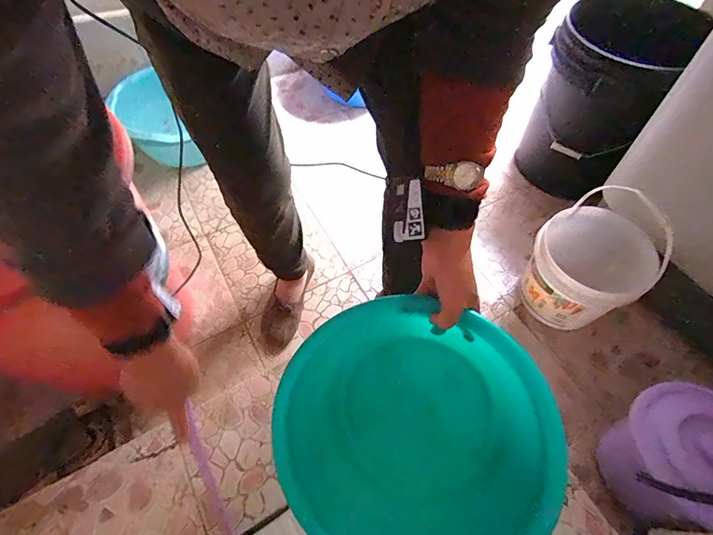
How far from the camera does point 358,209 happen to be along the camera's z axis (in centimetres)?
117.1

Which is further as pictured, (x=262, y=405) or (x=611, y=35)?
(x=611, y=35)

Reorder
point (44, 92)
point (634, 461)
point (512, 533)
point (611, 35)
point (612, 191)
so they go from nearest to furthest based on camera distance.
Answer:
point (44, 92)
point (512, 533)
point (634, 461)
point (612, 191)
point (611, 35)

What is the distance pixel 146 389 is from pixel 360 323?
0.699m

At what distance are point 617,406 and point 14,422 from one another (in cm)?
130.3

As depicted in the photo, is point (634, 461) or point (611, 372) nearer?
point (634, 461)

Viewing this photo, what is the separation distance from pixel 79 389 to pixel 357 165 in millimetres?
1091

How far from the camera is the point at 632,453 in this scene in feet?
2.220

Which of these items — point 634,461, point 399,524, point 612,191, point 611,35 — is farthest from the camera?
point 611,35

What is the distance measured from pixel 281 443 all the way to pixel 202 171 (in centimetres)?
101.2

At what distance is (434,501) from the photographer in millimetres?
514

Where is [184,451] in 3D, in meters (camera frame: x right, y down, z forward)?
(-0.327, 0.350, 0.742)

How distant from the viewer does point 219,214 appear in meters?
1.199

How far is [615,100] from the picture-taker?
0.993 meters

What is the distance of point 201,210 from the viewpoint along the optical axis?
47.26 inches

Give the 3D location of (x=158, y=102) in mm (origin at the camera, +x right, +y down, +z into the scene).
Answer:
(-607, -506, 1195)

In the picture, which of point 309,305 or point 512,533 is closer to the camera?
point 512,533

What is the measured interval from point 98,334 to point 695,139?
39.30 inches

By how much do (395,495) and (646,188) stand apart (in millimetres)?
761

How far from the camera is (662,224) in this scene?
772 millimetres

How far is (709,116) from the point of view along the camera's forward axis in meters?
0.714

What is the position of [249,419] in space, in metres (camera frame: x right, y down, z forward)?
(-0.212, 0.302, 0.776)

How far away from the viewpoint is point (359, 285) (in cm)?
106.2
